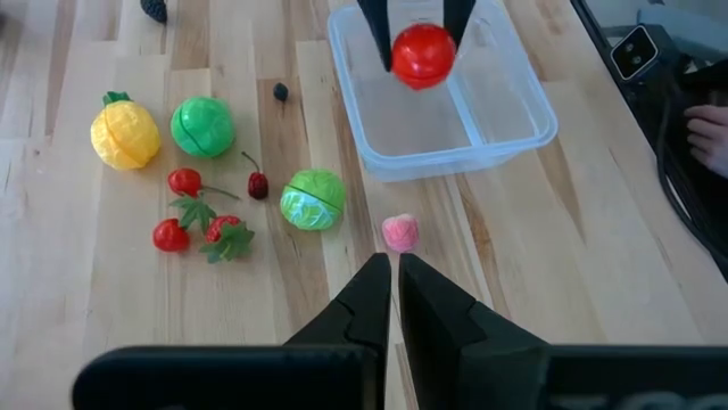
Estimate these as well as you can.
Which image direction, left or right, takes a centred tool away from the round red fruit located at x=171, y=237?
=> Right
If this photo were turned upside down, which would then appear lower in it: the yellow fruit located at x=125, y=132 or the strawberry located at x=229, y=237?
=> The yellow fruit
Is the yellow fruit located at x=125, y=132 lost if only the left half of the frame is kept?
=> No
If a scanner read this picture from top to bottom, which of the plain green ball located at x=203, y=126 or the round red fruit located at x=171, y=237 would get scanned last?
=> The round red fruit
